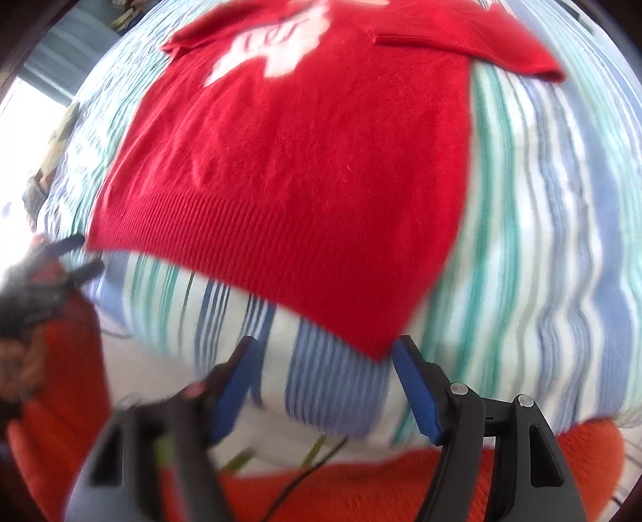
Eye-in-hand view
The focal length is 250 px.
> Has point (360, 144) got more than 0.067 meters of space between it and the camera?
yes
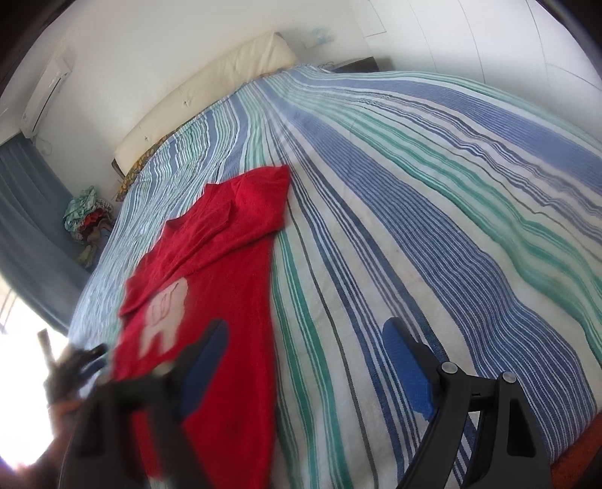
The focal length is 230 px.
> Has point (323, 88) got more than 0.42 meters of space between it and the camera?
yes
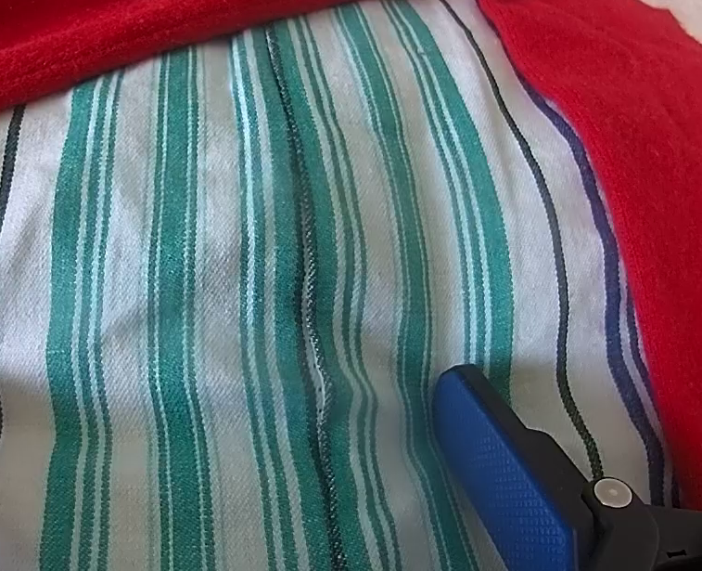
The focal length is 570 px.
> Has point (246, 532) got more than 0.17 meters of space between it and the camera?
no
